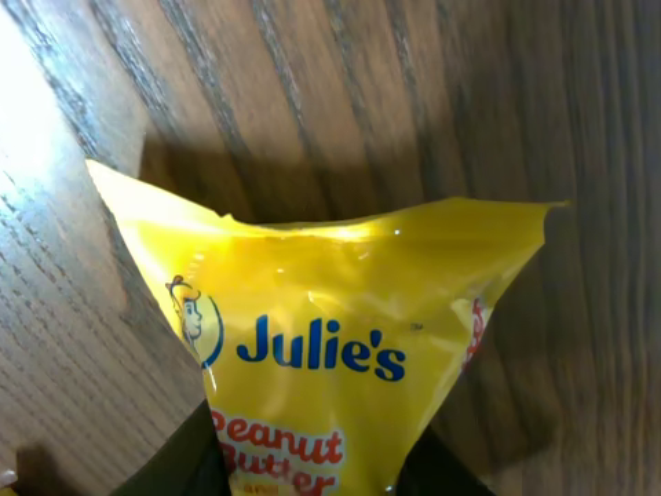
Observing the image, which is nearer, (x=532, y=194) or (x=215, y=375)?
(x=215, y=375)

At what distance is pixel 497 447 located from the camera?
129mm

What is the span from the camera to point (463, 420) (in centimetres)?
12.1

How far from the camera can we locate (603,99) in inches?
3.48

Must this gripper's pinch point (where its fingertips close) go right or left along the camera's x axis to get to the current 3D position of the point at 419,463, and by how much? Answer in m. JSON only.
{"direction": "right", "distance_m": 0.019}

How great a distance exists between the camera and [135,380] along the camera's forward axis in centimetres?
9.4

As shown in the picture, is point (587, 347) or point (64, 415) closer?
point (64, 415)

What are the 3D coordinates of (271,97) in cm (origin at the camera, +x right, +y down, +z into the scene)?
(-1.0, -2.5, 7.5)

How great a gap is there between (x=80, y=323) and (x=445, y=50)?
8.5cm

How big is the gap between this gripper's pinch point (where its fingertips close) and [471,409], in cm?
5.1

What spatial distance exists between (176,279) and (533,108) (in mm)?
72

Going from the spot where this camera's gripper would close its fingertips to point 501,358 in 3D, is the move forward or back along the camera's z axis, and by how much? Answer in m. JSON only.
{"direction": "forward", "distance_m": 0.019}

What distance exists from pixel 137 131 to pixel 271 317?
0.04 meters

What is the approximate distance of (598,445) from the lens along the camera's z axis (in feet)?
0.45

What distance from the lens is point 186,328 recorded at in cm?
7.0

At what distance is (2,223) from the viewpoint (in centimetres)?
7.4

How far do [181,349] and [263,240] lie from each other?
0.04 meters

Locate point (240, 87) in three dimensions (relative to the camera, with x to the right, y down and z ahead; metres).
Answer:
(-0.015, -0.027, 0.073)

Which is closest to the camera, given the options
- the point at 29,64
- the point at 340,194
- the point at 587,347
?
the point at 29,64

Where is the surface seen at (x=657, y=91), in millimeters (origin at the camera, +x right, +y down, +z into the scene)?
(63, -30, 90)

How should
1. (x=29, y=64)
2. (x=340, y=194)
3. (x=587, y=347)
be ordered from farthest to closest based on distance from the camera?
(x=587, y=347) → (x=340, y=194) → (x=29, y=64)

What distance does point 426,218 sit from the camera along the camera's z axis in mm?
75

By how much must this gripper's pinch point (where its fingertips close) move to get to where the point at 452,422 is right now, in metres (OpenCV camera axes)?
(0.039, 0.012, 0.025)

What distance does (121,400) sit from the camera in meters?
0.10

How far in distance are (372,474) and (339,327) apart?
23mm

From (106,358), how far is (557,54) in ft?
0.34
